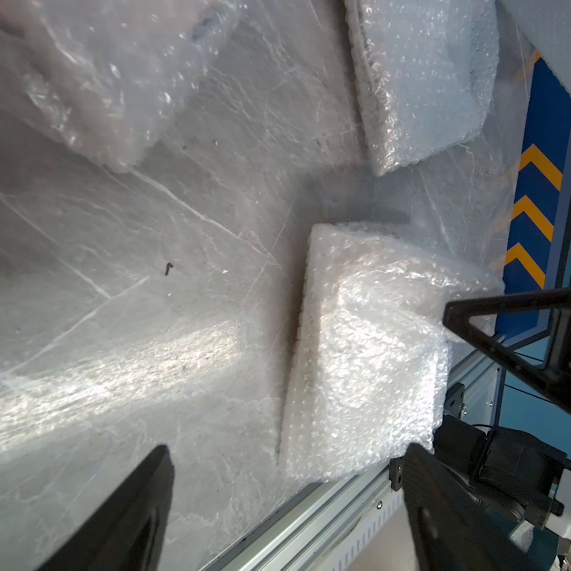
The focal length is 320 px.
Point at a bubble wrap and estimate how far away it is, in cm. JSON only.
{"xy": [372, 363], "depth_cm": 22.9}
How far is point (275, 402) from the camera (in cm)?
24.8
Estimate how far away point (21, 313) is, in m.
0.137
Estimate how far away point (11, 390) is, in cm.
13.9
